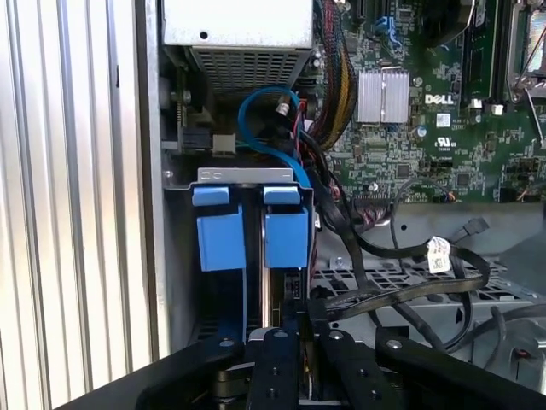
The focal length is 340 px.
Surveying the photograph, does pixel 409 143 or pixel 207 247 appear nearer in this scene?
pixel 207 247

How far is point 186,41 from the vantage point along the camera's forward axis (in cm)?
13.8

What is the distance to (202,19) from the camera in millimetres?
138

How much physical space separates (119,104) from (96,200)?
89 millimetres

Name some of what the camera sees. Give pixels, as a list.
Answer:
- flat black disk wire [375,295]

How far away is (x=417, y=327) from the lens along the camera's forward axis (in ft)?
0.712

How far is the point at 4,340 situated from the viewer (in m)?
0.313

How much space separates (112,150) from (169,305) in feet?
0.666

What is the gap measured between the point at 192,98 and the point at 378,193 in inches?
7.52

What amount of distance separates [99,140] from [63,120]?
34 mm

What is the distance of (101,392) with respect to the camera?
0.084 meters

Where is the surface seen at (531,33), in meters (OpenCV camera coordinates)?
(0.225, -0.153, 0.291)

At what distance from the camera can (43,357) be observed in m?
0.320

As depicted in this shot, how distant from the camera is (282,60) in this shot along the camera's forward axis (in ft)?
0.512

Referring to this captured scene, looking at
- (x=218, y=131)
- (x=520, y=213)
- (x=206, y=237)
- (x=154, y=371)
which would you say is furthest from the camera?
(x=520, y=213)

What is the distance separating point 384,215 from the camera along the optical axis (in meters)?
0.314

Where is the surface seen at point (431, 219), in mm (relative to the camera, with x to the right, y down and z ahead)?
(150, 10, 319)

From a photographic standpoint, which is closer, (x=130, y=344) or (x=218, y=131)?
(x=218, y=131)
